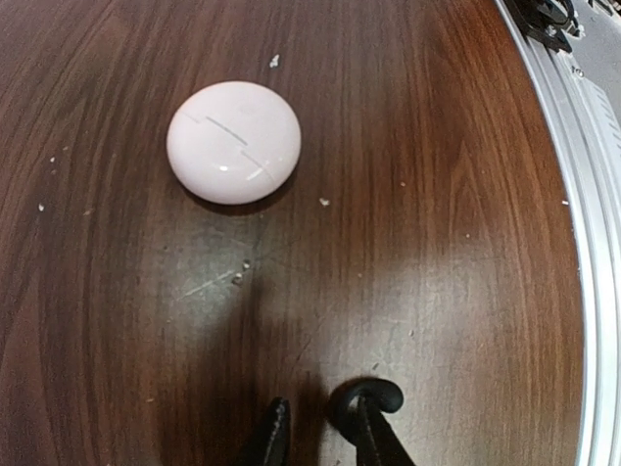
Prompt: Under 8 centimeters from the camera, the spot at (332,190)?
[1] Yes
[2] No
Response: [2] No

Prompt: What is the true 3D distance from the spot at (297,321) to the spot at (444,138)?
[1] 11.2 centimeters
[2] 19.8 centimeters
Response: [1] 11.2 centimeters

Prompt: Who is nearer to the camera, the spot at (88,404) or the spot at (467,349)?
[1] the spot at (88,404)
[2] the spot at (467,349)
Response: [1] the spot at (88,404)

Prompt: Checking: how far is the spot at (297,321) from my camera right now?
[1] 24.4 centimeters
[2] 5.3 centimeters
[3] 2.5 centimeters
[4] 11.4 centimeters
Response: [4] 11.4 centimeters

